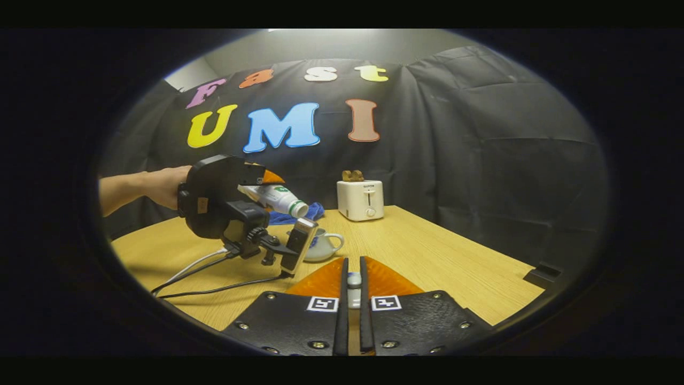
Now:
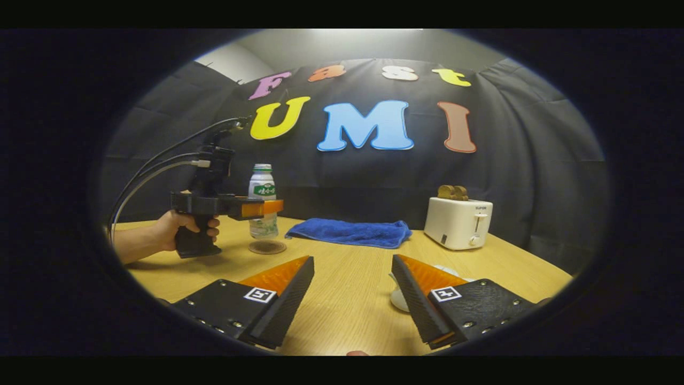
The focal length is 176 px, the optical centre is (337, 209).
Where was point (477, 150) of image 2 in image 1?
[381, 138]
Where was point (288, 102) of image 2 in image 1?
[219, 111]
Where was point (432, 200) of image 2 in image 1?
[338, 183]
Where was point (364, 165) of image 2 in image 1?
[282, 161]
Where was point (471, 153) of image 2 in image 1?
[374, 141]
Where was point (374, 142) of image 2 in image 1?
[288, 141]
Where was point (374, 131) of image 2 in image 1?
[288, 132]
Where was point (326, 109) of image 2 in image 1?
[250, 115]
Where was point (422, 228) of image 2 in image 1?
[337, 207]
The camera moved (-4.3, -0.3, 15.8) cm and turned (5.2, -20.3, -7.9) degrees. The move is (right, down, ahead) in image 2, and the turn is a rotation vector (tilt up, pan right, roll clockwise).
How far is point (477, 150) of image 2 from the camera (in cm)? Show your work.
Same point in image 1: (381, 138)
Lens distortion: too large to triangulate
Estimated depth ≈ 47.5 cm
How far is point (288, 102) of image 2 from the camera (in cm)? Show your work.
Same point in image 1: (219, 111)
Lens distortion: too large to triangulate
Estimated depth ≈ 65.4 cm
